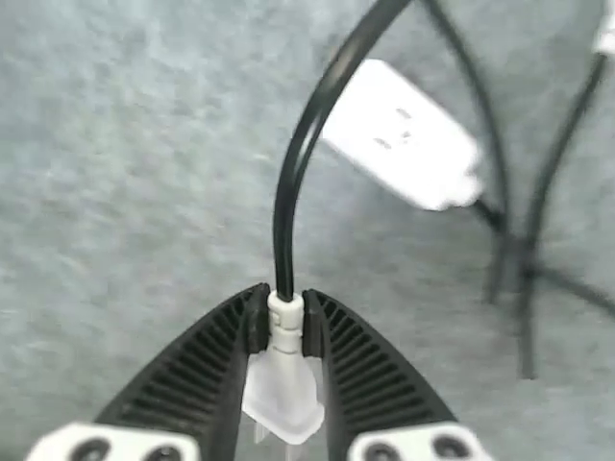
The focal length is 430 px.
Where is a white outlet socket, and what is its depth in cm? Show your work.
Pixel: (404, 134)
Edges: (381, 183), (438, 106)
Span in the image = sqrt((438 - 381)^2 + (183 - 106)^2) = 96 px
Actual span: about 3.2 cm
Distance = focal length * actual span / span in the image = 430 * 3.2 / 96 = 14.3 cm
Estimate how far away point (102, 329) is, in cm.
16.5
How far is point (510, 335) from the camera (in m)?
0.185
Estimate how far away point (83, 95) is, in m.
0.149
